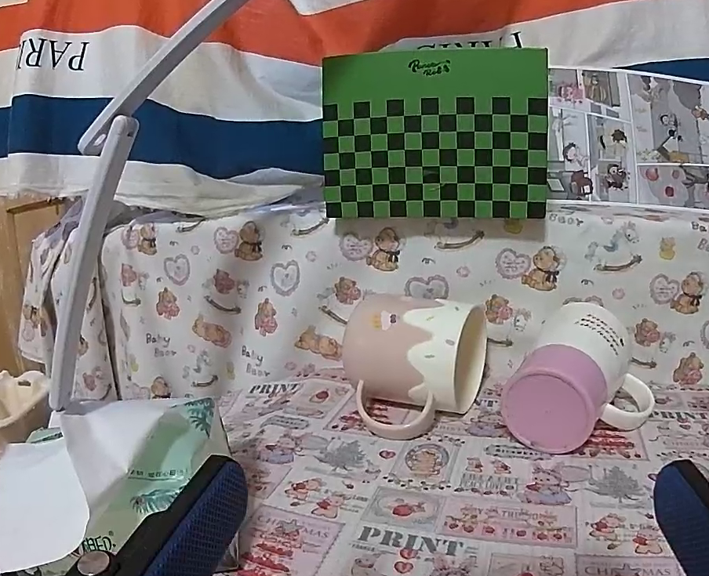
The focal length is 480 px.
### How much distance separates the camera from the pink-base mug near (565, 390)? Round it. Don't use digits.
Twenty-six centimetres

### Of the two, the point at (376, 458) and the point at (627, 327), which is closest to the camera?
The point at (376, 458)

### Is distance camera to the point at (223, 476) smaller than 20 centimetres? Answer yes or no.
Yes

